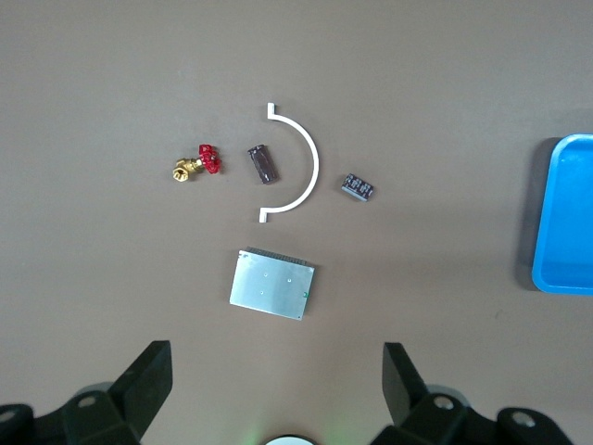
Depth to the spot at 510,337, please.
about 25.8 in
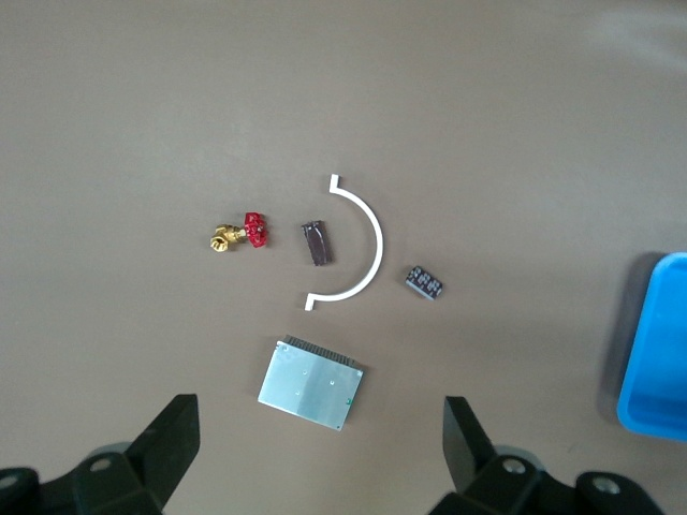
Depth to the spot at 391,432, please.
about 25.3 in
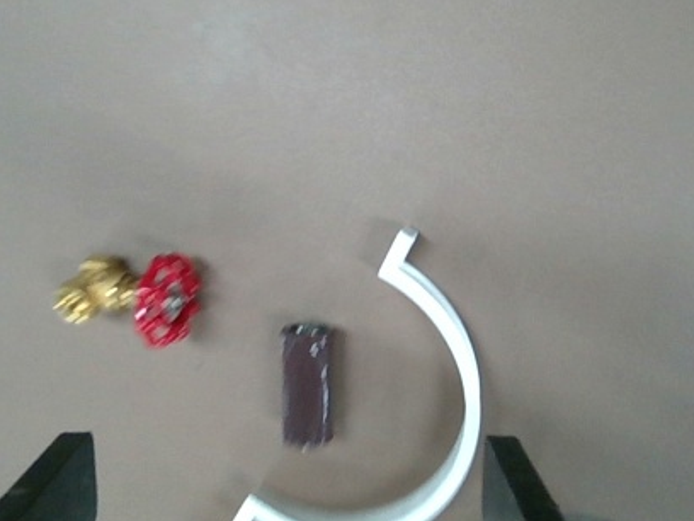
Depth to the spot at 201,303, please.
about 15.1 in
